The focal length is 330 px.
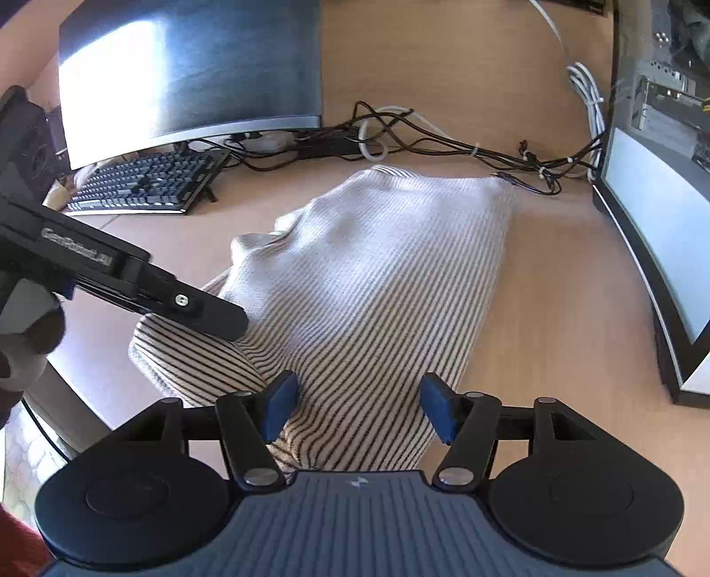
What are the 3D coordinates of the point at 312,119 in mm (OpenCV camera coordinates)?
(-59, -208, 322)

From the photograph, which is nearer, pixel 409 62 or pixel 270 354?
pixel 270 354

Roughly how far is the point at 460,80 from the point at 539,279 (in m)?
0.302

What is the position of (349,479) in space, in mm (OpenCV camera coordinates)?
(-3, 32, 55)

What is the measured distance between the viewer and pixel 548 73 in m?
0.283

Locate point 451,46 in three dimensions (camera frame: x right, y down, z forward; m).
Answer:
(0.110, -0.332, 0.315)

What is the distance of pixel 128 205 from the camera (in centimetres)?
35.9

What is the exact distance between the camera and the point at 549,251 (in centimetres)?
24.2

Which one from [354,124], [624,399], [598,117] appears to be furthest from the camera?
[354,124]

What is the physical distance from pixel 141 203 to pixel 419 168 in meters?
0.369

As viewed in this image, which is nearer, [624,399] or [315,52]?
[624,399]

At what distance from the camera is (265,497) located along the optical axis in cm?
4.9

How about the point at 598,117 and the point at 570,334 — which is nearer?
the point at 570,334

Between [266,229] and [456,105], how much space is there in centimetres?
30.1

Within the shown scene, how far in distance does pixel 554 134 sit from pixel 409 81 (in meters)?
0.205

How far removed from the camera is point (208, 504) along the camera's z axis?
0.146ft

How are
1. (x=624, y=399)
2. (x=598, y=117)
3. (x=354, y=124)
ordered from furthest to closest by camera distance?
(x=354, y=124)
(x=598, y=117)
(x=624, y=399)

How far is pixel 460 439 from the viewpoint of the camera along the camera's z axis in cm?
7.2

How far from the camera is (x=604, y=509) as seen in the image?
1.51 inches

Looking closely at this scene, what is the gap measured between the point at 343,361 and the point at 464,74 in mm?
400

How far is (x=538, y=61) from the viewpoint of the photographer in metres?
0.280

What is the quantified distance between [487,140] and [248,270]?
0.363 metres

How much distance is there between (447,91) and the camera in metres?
0.361
